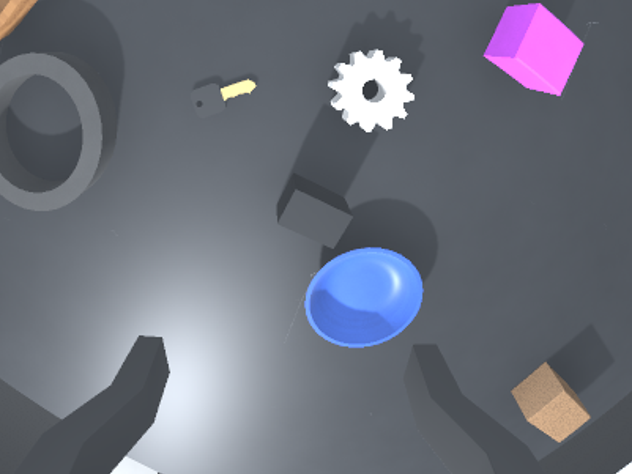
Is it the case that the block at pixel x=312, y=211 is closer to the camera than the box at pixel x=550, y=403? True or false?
True
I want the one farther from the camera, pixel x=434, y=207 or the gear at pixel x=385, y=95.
pixel x=434, y=207
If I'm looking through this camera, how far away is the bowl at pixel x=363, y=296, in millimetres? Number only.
285
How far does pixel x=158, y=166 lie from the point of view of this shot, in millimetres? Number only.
233
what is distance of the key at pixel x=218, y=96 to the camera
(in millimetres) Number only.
216
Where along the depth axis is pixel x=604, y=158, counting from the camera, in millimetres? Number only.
256
